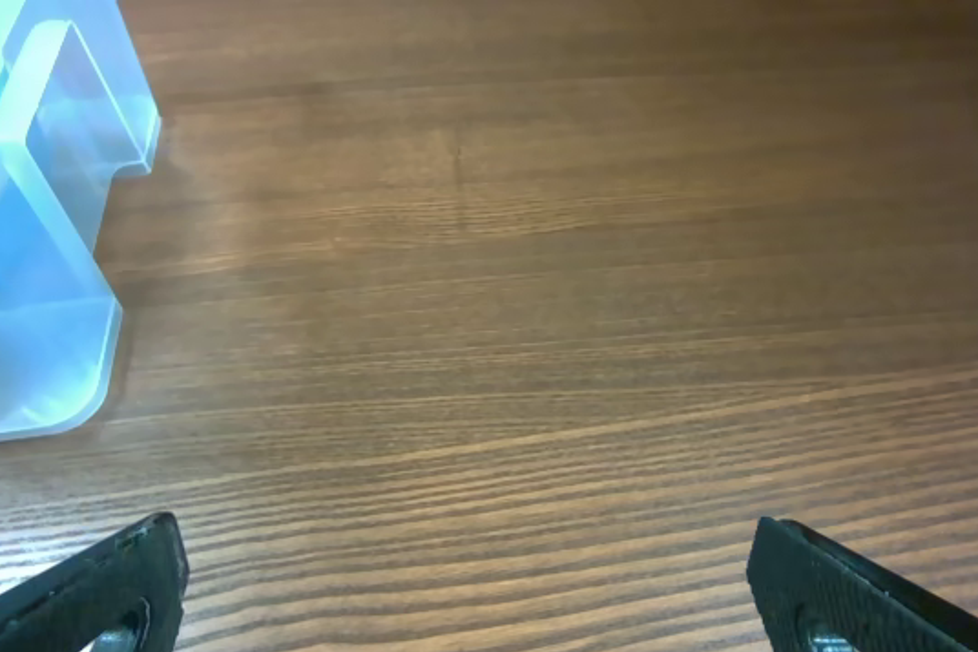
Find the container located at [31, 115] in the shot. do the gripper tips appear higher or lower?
lower
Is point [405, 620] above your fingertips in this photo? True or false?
false
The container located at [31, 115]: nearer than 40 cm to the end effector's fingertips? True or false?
true
